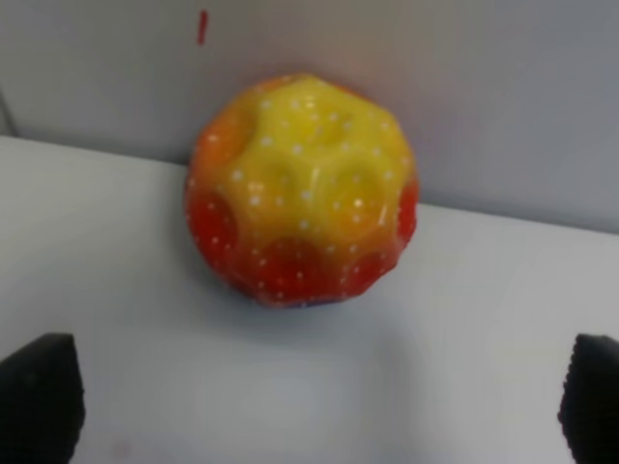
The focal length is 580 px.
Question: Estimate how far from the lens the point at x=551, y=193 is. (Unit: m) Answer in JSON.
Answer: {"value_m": 0.211}

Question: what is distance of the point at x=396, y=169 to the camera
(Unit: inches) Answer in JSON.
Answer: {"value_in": 6.0}

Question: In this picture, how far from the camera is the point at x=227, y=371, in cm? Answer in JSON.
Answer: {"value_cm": 16.4}

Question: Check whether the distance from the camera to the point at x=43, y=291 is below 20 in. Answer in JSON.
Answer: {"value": true}

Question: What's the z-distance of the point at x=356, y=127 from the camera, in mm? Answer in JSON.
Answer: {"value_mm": 150}

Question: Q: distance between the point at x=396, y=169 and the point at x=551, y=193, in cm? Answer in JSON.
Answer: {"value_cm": 8.7}

